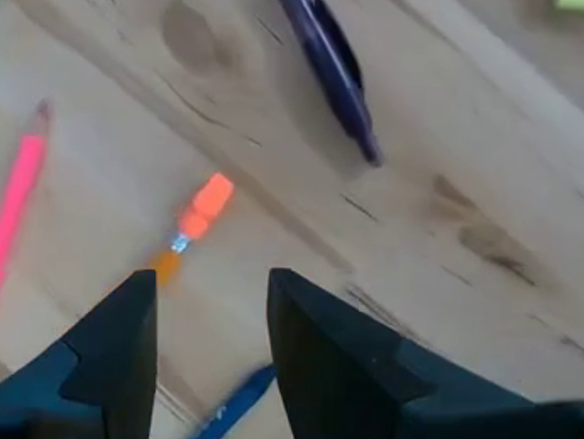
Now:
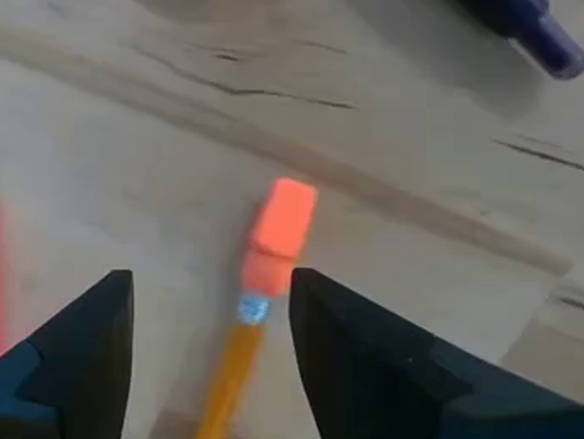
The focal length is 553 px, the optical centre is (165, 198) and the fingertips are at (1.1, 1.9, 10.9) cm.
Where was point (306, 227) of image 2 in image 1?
[222, 205]
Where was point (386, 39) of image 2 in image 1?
[292, 117]
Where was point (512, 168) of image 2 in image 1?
[339, 208]
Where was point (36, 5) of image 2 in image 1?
[114, 34]
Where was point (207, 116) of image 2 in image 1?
[187, 127]
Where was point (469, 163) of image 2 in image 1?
[318, 198]
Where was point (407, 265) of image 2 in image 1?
[270, 244]
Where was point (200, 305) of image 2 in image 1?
[147, 235]
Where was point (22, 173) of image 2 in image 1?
[71, 125]
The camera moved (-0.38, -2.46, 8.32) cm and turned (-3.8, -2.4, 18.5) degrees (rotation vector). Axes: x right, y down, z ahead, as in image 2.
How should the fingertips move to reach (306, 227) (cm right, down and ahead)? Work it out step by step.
In image 1: (222, 205)
Lens distortion: small
Without the rotation = (222, 205) rotated by (3.8, 2.4, -18.5) degrees = (239, 147)
Parallax in y = 147 − 227 = -80 px
Pixels from centre = 147 − 198 = -51 px
Depth = (focal length × move down − pixels from centre × move ahead) ÷ parallax = (553 × (-2.46) − (-51) × 8.32) ÷ (-80) = (-1360.38 − (-424.32)) ÷ (-80) = -936.06 ÷ (-80) = 11.7 cm
Right of the camera = (x − centre x) × depth ÷ focal length = (306 − 165) × 11.7 ÷ 553 = 3.0 cm
Down from the camera = (y − centre y) × depth ÷ focal length = (227 − 198) × 11.7 ÷ 553 = 0.6 cm
Offset = (right, down, depth) − fingertips = (3.0, 0.6, 11.7) − (1.1, 1.9, 10.9) = (1.9, -1.3, 0.8) cm
Would closing now pinch that exact spot? maybe
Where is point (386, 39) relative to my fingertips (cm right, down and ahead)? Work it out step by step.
In image 1: (292, 117)
Lens distortion: small
Without the rotation = (292, 117) rotated by (3.8, 2.4, -18.5) degrees = (279, 38)
Parallax in x = 279 − 386 = -107 px
Pixels from centre = 279 − 165 = 114 px
Depth = (focal length × move right − pixels from centre × move ahead) ÷ parallax = (553 × (-0.38) − 114 × 8.32) ÷ (-107) = (-210.14 − 948.48) ÷ (-107) = -1158.62 ÷ (-107) = 10.8 cm
Right of the camera = (x − centre x) × depth ÷ focal length = (386 − 165) × 10.8 ÷ 553 = 4.3 cm
Down from the camera = (y − centre y) × depth ÷ focal length = (39 − 198) × 10.8 ÷ 553 = -3.1 cm
Offset = (right, down, depth) − fingertips = (4.3, -3.1, 10.8) − (1.1, 1.9, 10.9) = (3.2, -5.0, -0.1) cm
Would closing now pinch that exact spot? no
